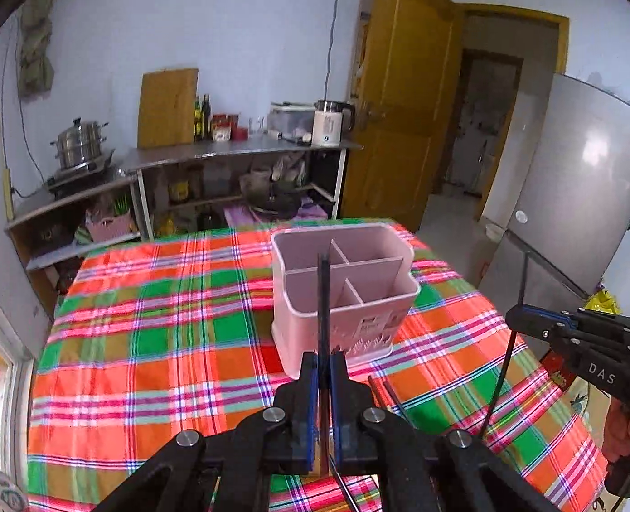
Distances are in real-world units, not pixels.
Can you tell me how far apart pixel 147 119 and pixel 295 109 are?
2.678 feet

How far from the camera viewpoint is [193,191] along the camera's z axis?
57.27 inches

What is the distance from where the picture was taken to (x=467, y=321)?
0.396 meters

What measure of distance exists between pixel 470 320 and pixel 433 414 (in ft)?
0.633

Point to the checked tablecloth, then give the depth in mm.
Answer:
[147, 333], 318 mm

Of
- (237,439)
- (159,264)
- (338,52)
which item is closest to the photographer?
(237,439)

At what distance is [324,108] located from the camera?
49.52 inches

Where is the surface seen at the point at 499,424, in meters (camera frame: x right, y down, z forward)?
(0.235, 0.207, 0.247)

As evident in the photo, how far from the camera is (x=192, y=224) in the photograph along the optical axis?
5.229 feet

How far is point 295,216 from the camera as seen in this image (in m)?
1.511

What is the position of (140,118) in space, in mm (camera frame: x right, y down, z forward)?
(-949, -780, 1168)

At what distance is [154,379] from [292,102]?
170.3cm

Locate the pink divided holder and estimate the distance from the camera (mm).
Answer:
(344, 297), 300 mm

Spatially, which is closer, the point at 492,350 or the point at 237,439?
the point at 237,439

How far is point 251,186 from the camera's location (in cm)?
157.5

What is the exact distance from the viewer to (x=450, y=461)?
0.165ft

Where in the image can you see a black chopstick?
(322, 306)

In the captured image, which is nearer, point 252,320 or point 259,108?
point 252,320

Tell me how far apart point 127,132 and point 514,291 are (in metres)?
2.108

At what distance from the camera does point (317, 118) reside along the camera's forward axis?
1.299 meters
